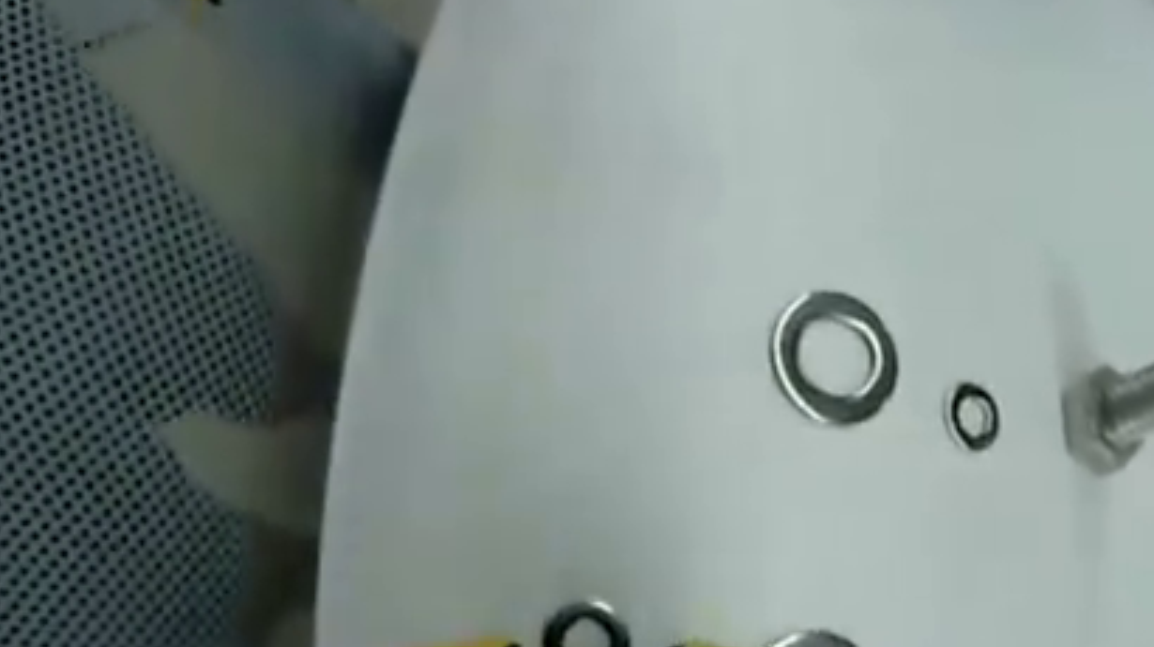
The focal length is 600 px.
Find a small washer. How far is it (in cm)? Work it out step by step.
Position in the image: (592, 609)
Endpoints: (541, 641), (629, 641)
Span in the image = 629 - 541 = 88 px
Physical span ≈ 2.0 cm
Distance from the camera = focal length * physical span / span in the image = 600 * 2.0 / 88 = 13.6 cm
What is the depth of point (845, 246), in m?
0.151
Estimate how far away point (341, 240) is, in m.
0.162
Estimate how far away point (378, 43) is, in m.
0.173
